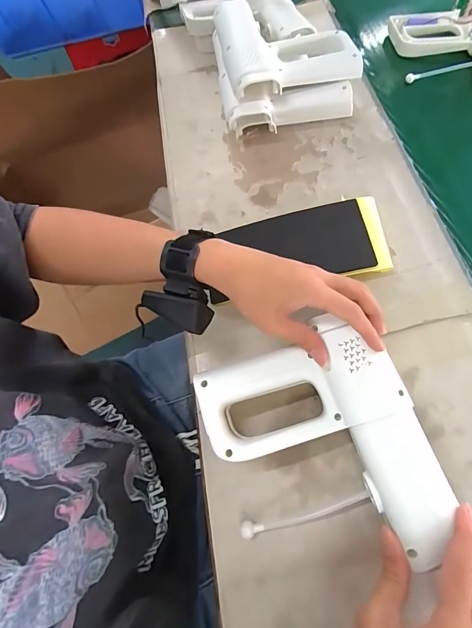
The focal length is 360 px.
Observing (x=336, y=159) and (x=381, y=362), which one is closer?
(x=381, y=362)

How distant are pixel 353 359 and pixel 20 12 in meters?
1.345

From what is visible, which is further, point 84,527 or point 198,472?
point 198,472

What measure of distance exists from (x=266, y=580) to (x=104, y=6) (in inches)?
54.82

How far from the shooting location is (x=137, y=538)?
0.396 meters

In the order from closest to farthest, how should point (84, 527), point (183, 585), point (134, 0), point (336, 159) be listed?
point (84, 527)
point (183, 585)
point (336, 159)
point (134, 0)

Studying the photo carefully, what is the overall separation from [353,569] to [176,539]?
7.83 inches

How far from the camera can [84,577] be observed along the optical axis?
1.104 ft

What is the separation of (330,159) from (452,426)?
36.1cm

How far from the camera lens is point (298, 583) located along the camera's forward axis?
14.04 inches

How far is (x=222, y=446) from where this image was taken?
0.343 metres

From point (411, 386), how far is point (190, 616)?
319 millimetres

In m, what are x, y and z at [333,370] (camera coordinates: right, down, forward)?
(0.092, 0.048, 0.337)

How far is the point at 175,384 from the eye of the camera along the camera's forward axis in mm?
575

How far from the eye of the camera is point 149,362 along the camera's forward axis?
0.590 m

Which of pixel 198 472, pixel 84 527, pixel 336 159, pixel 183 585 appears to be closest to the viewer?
pixel 84 527

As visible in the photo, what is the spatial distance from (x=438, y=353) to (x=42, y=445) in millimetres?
389

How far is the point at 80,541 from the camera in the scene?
33.9 centimetres

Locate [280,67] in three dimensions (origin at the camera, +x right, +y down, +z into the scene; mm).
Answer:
(63, -343, 441)

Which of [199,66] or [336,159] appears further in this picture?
[199,66]

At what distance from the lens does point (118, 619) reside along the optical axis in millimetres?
351

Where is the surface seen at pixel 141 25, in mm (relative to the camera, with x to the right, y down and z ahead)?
(-299, -922, 1034)

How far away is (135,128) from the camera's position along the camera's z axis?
116.2 cm
